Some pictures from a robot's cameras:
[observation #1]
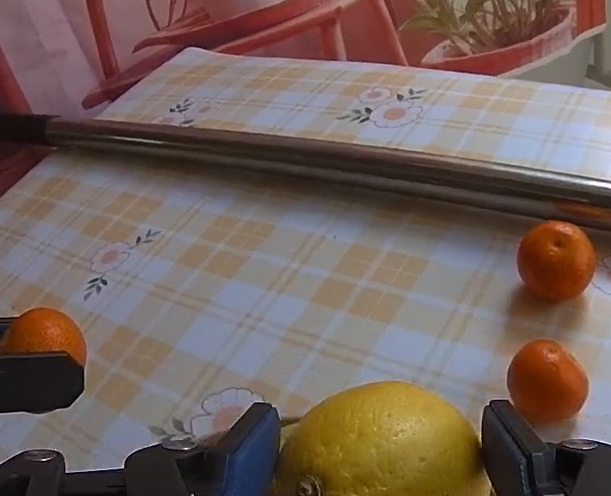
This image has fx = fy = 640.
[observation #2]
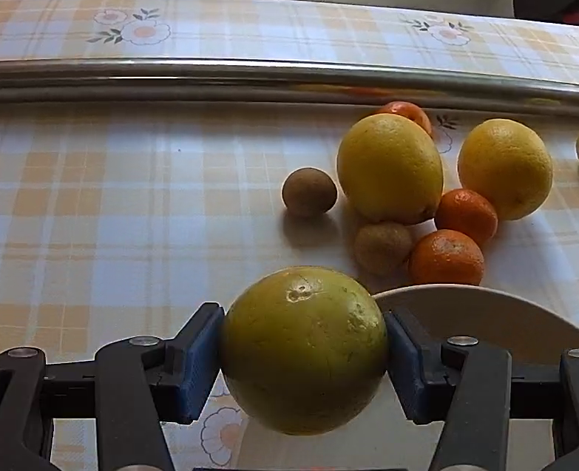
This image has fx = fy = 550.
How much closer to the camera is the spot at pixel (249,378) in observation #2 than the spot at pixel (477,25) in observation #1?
86.7 cm

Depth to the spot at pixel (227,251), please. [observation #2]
About 27.7 cm

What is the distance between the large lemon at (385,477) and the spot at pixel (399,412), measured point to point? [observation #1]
About 1.5 cm

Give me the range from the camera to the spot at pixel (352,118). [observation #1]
About 48.9 cm

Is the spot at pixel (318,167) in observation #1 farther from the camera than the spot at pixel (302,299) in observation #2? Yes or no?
Yes

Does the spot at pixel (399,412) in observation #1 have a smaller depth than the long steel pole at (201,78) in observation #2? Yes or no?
Yes

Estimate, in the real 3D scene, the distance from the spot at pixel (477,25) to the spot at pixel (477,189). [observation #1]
About 74.7 cm

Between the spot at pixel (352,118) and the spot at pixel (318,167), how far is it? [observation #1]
About 9.1 cm

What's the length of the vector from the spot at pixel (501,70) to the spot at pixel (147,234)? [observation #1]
About 81.3 cm

